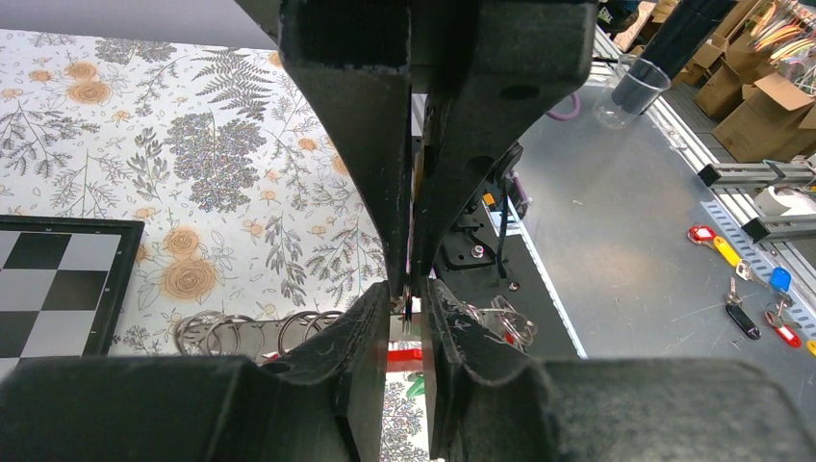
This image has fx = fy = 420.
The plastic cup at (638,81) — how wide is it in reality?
79 mm.

